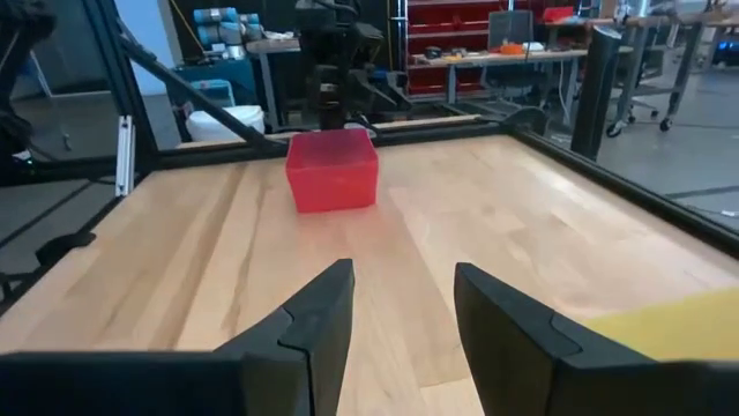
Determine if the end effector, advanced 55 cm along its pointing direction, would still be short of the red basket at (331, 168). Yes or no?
No

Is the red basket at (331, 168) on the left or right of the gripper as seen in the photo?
I'm going with left.

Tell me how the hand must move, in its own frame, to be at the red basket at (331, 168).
It's 6.4 cm left, 6.4 cm down and 38.1 cm forward in the gripper's frame.

